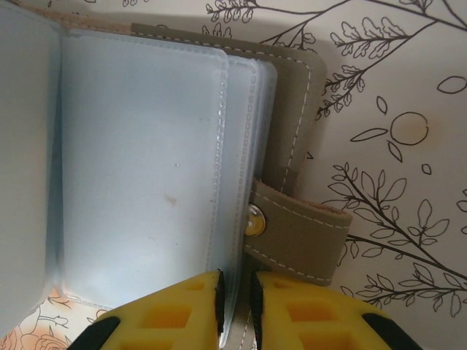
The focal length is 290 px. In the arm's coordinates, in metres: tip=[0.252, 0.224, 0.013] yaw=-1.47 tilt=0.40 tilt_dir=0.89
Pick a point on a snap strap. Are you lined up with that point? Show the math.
Snap strap: pixel (299, 234)
Going straight down, the gripper lands at: (239, 283)
Error right in the image ≈ 0.019 m
Error up in the image ≈ 0.021 m
Image right, in the arm's axes = (cos(yaw), sin(yaw)) = (cos(-1.47), sin(-1.47)) = (0.101, -0.995)
Image up, in the arm's axes = (-sin(yaw), cos(yaw)) = (0.995, 0.101)
Move = error right × image right + error up × image up = 0.019 × (0.101, -0.995) + 0.021 × (0.995, 0.101) = (0.023, -0.017) m
New position = tip + move = (0.252, 0.224) + (0.023, -0.017) = (0.275, 0.207) m
Distance to move = √(0.023² + (-0.017)²) = 0.029 m
Lined up (within 0.02 m)? 0.029 ≥ 0.02, so no
